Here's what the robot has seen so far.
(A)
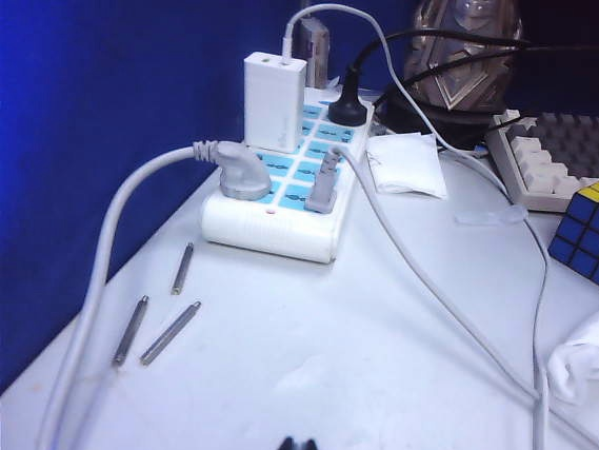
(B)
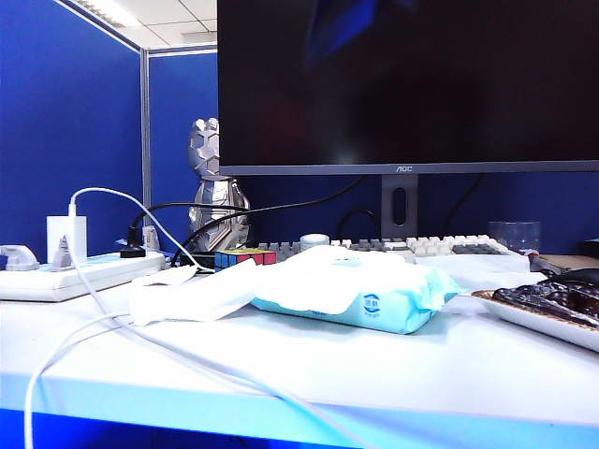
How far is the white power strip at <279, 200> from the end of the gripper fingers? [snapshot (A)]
Looks like 10.0 inches.
